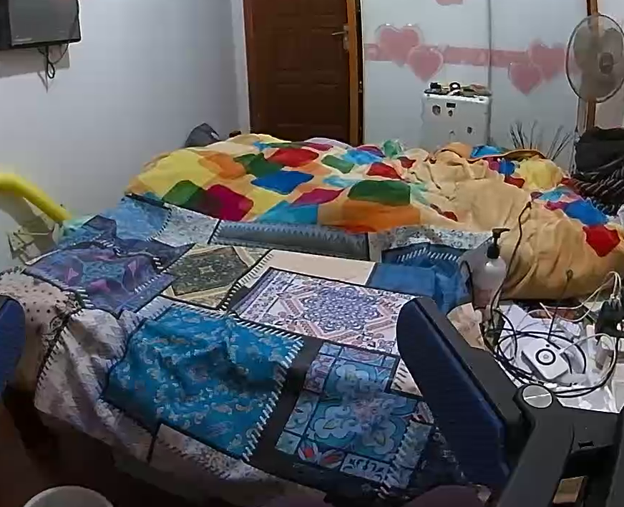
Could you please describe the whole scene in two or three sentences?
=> This is a bedroom with a blue patchwork-patterned cover in the foreground and a multicolored, diamond-patterned cover with orange areas behind it. On the right are a pump bottle and a tangle of cables, with a fan further back. A brown wooden door and pale panels decorated with pink hearts are at the back of the room.
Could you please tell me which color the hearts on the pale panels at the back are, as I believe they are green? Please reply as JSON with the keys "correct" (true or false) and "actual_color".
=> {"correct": false, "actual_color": "pink"}
i need the depth for the pump bottle seen at <491, 267>
Use cm.
=> The camera's distance to the pump bottle seen at <491, 267> comes out to 82.1 centimeters.
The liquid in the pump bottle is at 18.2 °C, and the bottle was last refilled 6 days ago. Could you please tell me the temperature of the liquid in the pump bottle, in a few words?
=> 18.2 °C
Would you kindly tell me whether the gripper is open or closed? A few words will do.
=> The gripper is open.
